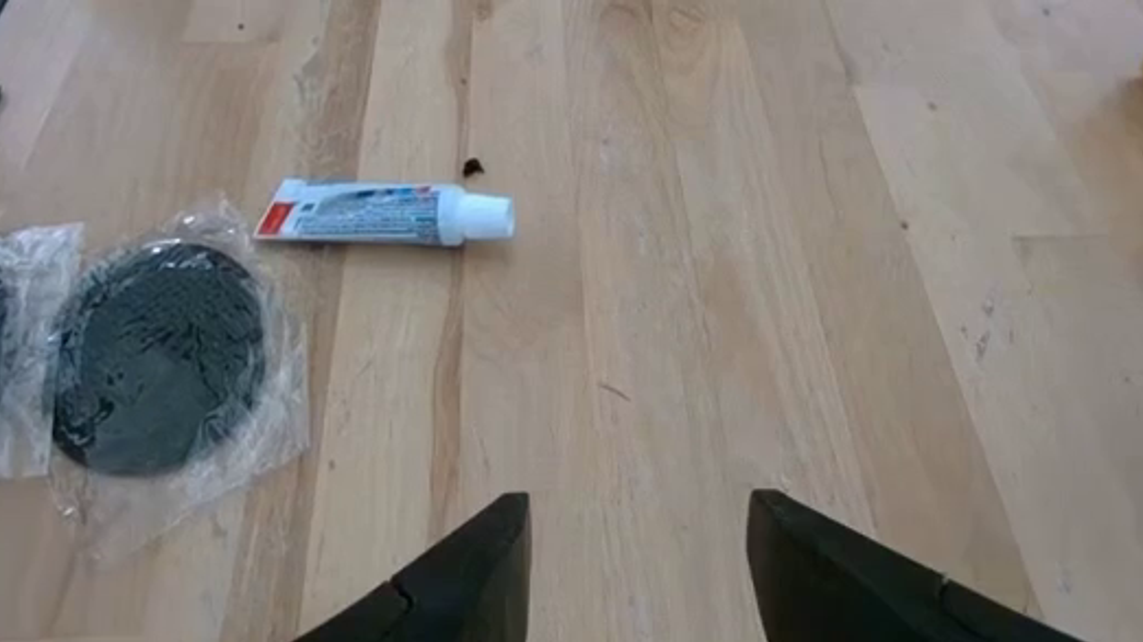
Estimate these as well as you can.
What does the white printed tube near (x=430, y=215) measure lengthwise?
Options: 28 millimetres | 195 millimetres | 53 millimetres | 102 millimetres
102 millimetres
